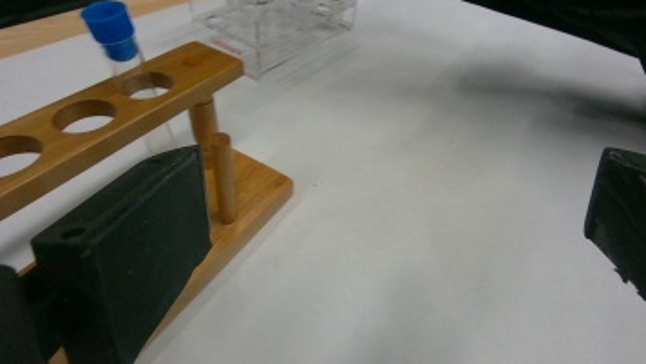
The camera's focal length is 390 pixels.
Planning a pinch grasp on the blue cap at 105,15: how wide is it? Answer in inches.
0.6 inches

